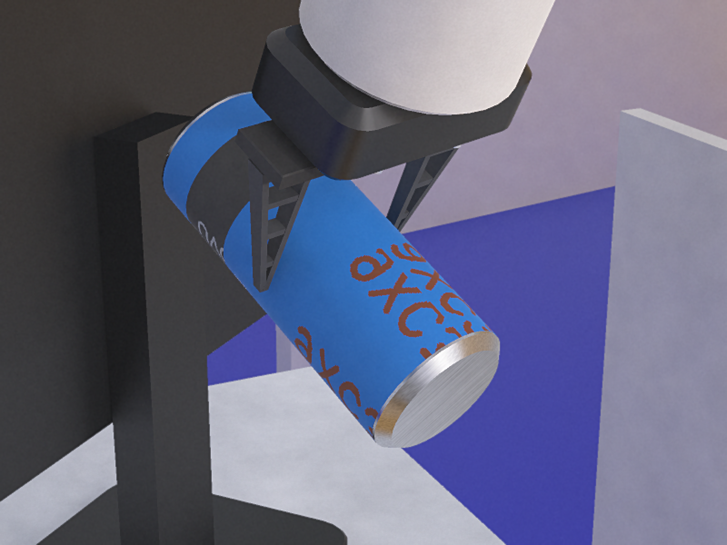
**Question:** please estimate depth for point (121, 401)
A: 74.4 cm
B: 128.7 cm
C: 222.8 cm
**Answer:** A

**Question:** Please report the distance between the lens and point (231, 232).
A: 27.8 cm
B: 15.7 cm
C: 49.2 cm
**Answer:** C

**Question:** Find the depth of the can located at (340, 286).
A: 46.7 cm
B: 71.0 cm
**Answer:** A

